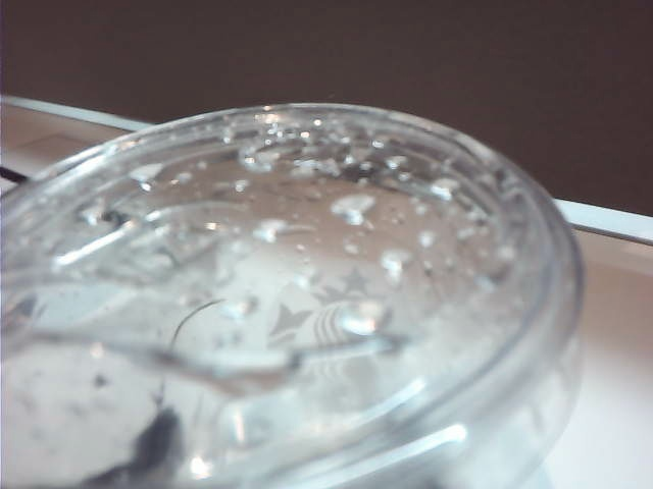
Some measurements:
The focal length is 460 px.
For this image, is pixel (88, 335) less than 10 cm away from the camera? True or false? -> false
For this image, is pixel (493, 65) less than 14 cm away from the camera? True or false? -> false
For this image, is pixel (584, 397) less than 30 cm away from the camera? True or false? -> true
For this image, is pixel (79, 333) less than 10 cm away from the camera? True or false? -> false
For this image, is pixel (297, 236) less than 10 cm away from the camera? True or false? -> false
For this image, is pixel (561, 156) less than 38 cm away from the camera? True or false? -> true
